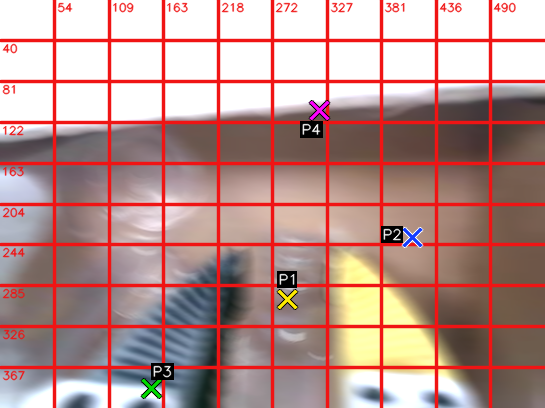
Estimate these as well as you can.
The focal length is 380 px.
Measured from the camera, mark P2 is 13.5 cm away.
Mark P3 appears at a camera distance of 7.3 cm.
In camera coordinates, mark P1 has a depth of 14.8 cm.
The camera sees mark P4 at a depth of 12.7 cm.
